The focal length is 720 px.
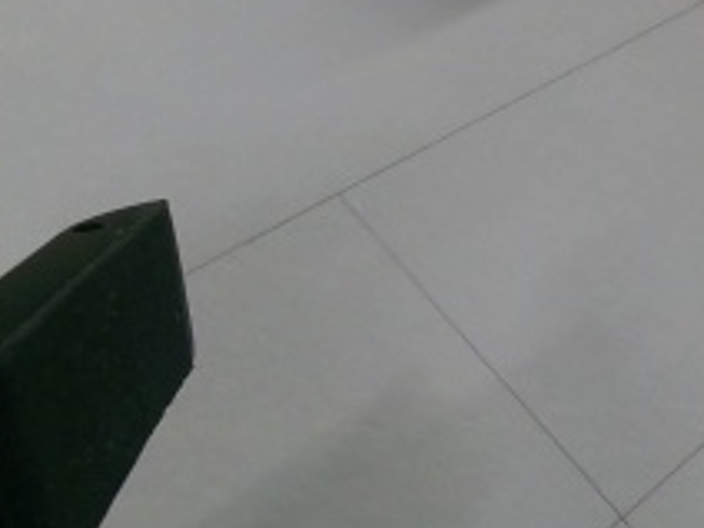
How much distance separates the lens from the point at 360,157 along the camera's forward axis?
175 millimetres

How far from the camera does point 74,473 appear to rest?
0.07m

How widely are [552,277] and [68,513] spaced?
111 millimetres

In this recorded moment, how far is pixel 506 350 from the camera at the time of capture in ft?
0.47

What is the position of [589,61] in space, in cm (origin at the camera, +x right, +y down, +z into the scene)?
(6.6, -5.6, 19.4)

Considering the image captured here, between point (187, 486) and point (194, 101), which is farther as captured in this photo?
point (194, 101)

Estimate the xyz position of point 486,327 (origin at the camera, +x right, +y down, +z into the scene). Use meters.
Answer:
(0.028, 0.013, 0.148)

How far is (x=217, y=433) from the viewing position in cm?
13.6

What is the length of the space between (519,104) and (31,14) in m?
0.13

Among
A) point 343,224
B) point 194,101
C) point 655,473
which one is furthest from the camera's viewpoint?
point 194,101

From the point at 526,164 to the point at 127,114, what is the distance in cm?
9.7

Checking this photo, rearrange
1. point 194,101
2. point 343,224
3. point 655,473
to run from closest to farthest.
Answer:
point 655,473, point 343,224, point 194,101

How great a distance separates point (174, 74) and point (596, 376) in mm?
127

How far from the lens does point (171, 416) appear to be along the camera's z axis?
13.8 cm

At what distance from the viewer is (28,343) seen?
68 mm

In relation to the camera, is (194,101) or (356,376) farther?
(194,101)

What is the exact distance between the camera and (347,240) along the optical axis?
0.528 ft

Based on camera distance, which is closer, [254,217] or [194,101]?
[254,217]

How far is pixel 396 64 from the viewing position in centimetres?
19.3

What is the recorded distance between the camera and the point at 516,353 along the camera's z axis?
0.14 m

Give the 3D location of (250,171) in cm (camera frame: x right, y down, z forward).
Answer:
(-2.3, -2.1, 17.3)

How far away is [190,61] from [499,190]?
0.285 feet
